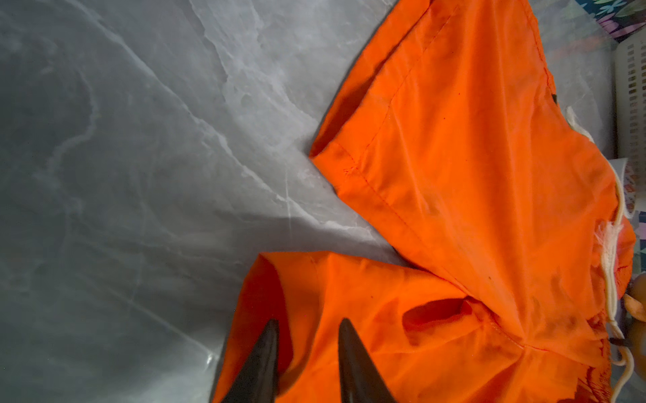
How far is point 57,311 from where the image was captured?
8.2cm

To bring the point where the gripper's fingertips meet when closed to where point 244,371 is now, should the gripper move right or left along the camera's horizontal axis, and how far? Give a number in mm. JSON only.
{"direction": "left", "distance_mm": 18}

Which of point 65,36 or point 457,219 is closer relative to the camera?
point 65,36

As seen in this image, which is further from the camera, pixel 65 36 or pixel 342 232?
pixel 342 232

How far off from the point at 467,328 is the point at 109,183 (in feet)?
0.758

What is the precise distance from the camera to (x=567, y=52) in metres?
0.310

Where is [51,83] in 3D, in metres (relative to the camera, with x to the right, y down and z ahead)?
(-0.094, -0.042, 0.082)

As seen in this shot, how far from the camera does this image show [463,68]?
18.0 cm

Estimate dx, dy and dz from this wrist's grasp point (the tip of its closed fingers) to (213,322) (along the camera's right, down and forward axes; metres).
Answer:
(-0.044, 0.000, 0.010)

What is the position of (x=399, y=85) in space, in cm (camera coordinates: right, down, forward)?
(6.1, -7.6, 15.4)

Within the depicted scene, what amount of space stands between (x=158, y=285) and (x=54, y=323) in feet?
0.108

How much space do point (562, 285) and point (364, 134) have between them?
0.998 feet

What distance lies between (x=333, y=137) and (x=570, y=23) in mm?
449

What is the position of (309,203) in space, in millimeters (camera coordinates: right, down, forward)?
(0, 0, 129)

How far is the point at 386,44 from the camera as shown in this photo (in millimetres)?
154

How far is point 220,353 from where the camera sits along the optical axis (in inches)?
4.16

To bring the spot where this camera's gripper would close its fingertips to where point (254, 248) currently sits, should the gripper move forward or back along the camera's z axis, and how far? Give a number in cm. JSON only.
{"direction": "forward", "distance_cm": 2.0}

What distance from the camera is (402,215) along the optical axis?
142 mm

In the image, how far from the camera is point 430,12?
171 mm

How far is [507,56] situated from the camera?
224mm

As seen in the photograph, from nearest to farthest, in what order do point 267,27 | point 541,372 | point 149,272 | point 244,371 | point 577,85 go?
point 244,371 < point 149,272 < point 267,27 < point 541,372 < point 577,85

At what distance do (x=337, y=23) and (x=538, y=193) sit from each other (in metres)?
0.271

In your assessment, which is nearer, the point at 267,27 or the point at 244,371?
the point at 244,371

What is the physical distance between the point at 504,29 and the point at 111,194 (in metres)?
0.336

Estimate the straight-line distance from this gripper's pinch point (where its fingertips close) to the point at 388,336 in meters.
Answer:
0.073

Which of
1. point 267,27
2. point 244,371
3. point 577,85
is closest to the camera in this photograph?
point 244,371

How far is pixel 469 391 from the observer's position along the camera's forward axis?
6.39 inches
